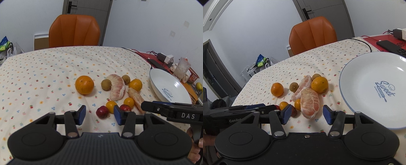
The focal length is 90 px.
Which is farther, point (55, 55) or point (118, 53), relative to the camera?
point (118, 53)

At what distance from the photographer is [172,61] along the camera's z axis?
2.192 feet

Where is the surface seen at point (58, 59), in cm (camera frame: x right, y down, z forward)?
(-15.3, -9.0, 31.0)

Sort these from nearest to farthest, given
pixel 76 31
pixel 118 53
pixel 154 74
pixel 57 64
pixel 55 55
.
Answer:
pixel 57 64
pixel 154 74
pixel 55 55
pixel 118 53
pixel 76 31

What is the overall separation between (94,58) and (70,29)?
63.9 centimetres

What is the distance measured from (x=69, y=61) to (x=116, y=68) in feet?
0.551

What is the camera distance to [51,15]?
1122 mm

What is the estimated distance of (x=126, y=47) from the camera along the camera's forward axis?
1.271 meters

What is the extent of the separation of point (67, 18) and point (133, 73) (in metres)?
0.814

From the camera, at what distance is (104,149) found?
0.046m

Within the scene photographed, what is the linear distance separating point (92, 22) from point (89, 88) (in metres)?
0.821

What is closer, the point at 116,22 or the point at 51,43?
the point at 51,43

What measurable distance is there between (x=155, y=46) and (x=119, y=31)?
2.393 feet

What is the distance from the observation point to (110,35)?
159.5cm

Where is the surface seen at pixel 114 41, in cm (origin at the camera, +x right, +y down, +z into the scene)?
(25.1, -75.5, 149.9)

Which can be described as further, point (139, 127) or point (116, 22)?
point (116, 22)

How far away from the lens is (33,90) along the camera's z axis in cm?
19.0

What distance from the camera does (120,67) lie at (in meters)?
0.340

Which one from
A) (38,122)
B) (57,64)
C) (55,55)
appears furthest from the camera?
(55,55)

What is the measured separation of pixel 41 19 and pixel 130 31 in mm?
1488

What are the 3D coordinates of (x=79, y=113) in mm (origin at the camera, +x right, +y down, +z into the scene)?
(-26, 35, 111)

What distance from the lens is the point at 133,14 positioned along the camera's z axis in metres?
0.986

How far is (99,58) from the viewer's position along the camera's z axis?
0.369 m
